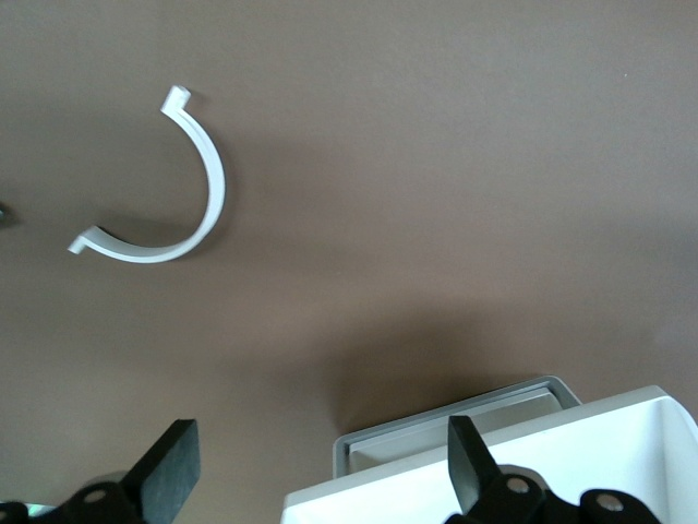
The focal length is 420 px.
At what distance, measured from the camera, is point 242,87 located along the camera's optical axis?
382mm

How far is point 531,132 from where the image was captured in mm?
405

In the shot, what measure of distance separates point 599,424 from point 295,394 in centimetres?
33.0

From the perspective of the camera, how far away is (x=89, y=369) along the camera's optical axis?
1.584 feet

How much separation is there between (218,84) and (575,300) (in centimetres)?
43.3

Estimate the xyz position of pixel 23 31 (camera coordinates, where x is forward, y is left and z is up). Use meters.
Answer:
(0.360, 0.281, 0.201)

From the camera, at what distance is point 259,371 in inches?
19.35

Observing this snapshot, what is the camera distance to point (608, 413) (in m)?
0.271

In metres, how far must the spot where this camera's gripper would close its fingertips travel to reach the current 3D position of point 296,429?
0.390

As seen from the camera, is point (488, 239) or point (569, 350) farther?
point (569, 350)

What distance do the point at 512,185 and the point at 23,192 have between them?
0.481 metres

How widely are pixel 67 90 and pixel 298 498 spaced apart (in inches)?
15.56

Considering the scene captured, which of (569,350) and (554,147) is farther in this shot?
(569,350)

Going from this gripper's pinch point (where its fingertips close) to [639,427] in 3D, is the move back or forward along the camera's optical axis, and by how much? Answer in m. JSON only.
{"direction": "forward", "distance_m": 0.113}

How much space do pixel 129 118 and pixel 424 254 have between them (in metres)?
0.314

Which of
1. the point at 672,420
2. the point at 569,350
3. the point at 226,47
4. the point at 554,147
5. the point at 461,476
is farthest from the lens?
the point at 569,350

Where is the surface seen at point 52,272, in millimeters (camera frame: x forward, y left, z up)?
(439, 314, -6)

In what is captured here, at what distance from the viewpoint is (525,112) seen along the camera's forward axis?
0.398 meters

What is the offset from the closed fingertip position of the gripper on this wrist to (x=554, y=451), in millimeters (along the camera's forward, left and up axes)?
(116, -145, -61)

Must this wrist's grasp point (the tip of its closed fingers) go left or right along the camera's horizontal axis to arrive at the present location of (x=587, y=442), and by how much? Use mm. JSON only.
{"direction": "right", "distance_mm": 167}

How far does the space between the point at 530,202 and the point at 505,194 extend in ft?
0.093

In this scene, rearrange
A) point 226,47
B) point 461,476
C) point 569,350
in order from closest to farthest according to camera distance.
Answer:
point 461,476, point 226,47, point 569,350

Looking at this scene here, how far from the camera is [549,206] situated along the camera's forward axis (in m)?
0.432

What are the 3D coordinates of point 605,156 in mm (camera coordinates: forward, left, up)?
(416, -251, 109)

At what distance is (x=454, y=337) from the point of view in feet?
1.590

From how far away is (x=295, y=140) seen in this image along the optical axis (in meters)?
0.400

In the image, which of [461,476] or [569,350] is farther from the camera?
[569,350]
